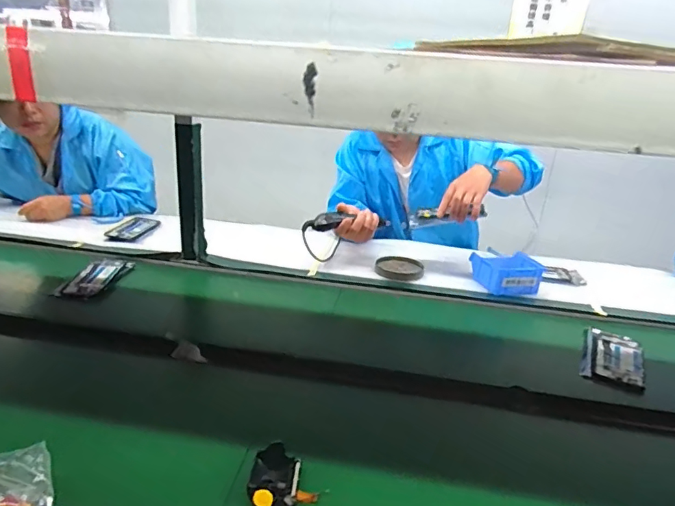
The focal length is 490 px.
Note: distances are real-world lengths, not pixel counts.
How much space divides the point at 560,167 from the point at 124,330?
2232mm

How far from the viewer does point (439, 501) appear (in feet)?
1.822

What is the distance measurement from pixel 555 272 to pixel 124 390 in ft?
3.342

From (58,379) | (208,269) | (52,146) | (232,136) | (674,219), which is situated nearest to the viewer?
(58,379)

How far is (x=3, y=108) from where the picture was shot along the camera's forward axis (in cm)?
116.7

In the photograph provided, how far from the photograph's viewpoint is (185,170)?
1020 millimetres

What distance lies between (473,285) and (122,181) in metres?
1.007

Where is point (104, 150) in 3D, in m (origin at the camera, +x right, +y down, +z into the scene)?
(-0.641, -0.283, 1.335)

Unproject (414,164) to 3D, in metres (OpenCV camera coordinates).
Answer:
(0.211, -0.244, 1.336)

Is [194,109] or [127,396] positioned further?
[127,396]

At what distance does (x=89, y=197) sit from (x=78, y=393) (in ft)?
1.964

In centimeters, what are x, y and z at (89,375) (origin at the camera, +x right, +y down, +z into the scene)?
(-50.5, 25.1, 99.2)

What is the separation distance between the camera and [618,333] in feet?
3.138

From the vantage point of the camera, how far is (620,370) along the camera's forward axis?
32.37 inches

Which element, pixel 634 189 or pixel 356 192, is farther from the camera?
pixel 634 189

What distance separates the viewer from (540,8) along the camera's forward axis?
80.71 inches

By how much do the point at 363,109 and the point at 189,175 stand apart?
0.794 meters

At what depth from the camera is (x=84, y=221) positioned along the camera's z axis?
1.355 meters

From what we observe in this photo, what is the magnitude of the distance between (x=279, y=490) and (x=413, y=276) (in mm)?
679

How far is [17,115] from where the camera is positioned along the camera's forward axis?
121.9 cm

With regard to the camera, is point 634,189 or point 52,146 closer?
point 52,146

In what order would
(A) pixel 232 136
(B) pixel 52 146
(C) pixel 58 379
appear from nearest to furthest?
(C) pixel 58 379, (B) pixel 52 146, (A) pixel 232 136

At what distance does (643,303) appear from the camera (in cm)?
107.7
